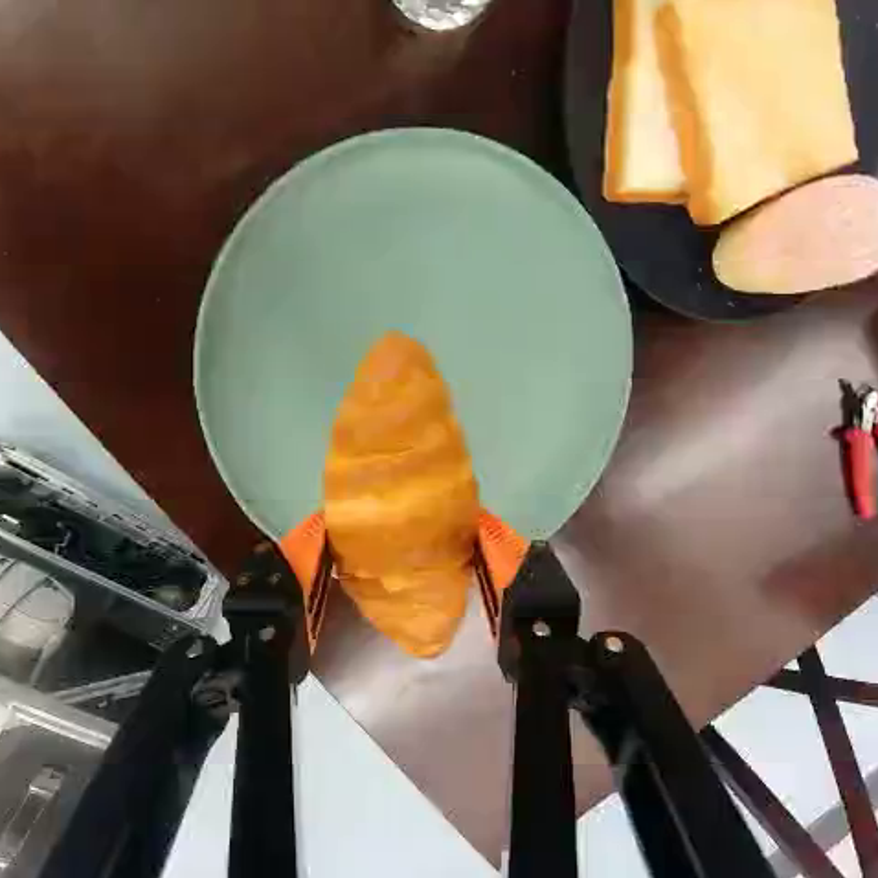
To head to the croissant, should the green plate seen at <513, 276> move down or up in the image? Down
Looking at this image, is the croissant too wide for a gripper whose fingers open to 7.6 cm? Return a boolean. False
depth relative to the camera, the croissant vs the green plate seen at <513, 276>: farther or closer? Closer
